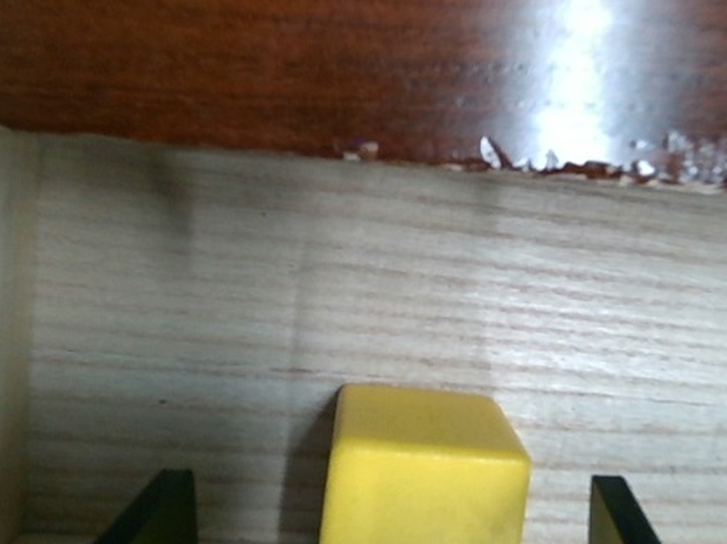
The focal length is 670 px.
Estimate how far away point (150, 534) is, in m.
0.126
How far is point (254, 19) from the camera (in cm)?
11.5
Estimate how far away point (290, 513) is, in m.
0.210
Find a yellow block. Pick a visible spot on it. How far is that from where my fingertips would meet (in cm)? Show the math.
Where the fingertips would meet: at (399, 491), depth ≈ 16.4 cm
Yellow block: at (429, 473), depth ≈ 16.8 cm
Ahead = object depth - fingertip depth = 16.8 - 16.4 = 0.4 cm
Right of the fingertips ≈ 0.7 cm
Down from the fingertips ≈ -0.3 cm
Total distance = sqrt(ahead^2 + right^2 + down^2) = sqrt(0.4^2 + 0.7^2 + (-0.3)^2) = 0.9 cm
